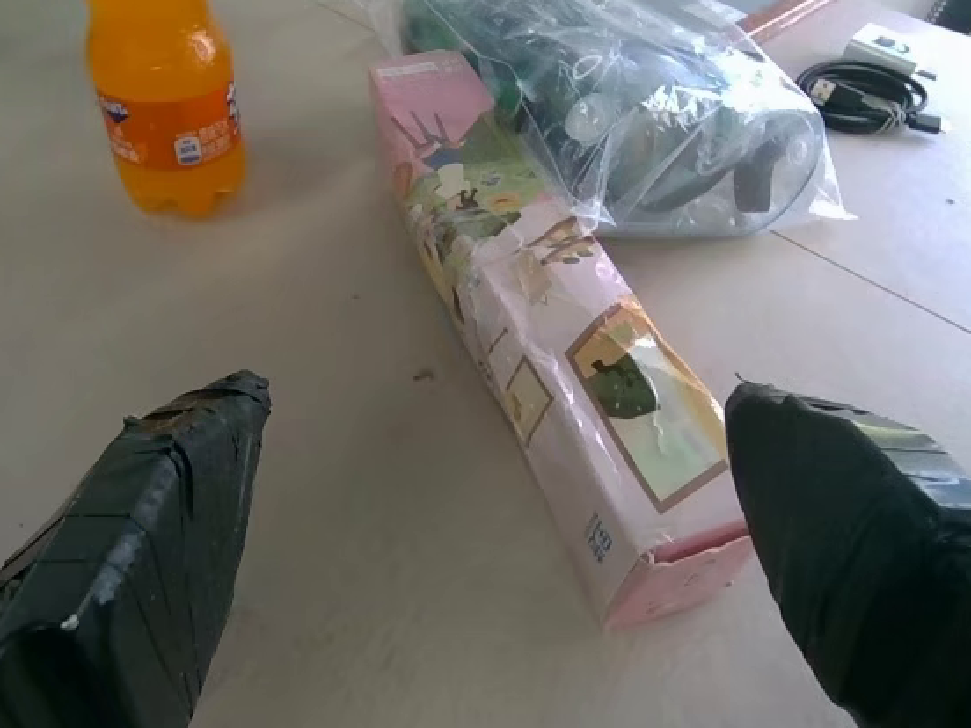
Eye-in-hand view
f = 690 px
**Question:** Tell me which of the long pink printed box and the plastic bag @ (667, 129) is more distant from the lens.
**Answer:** plastic bag

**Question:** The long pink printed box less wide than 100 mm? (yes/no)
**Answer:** Yes

